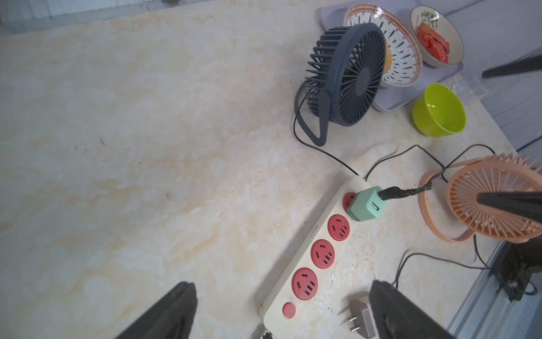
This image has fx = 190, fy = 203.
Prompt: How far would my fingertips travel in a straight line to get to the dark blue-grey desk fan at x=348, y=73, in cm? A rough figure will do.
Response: 27 centimetres

